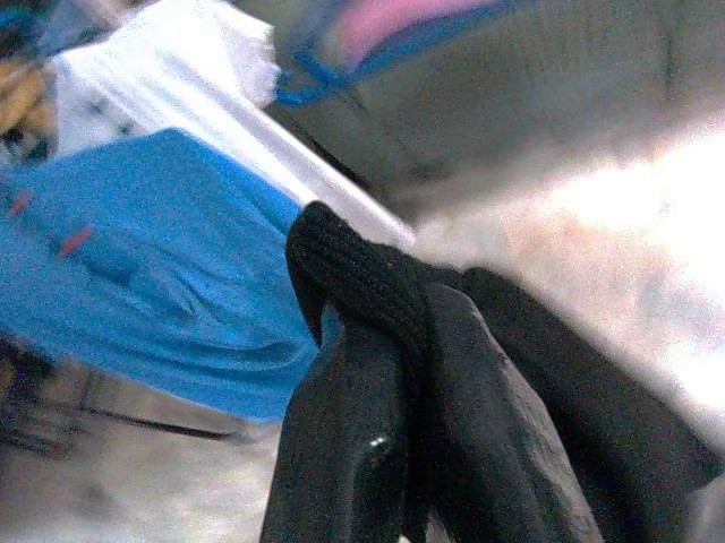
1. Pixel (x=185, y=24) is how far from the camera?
roughly 679 millimeters
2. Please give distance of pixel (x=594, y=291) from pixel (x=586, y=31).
roughly 482 millimeters
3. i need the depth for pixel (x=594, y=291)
roughly 878 millimeters
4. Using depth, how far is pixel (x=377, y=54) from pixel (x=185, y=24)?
roughly 357 millimeters
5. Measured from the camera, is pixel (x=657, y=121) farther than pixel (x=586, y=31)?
yes
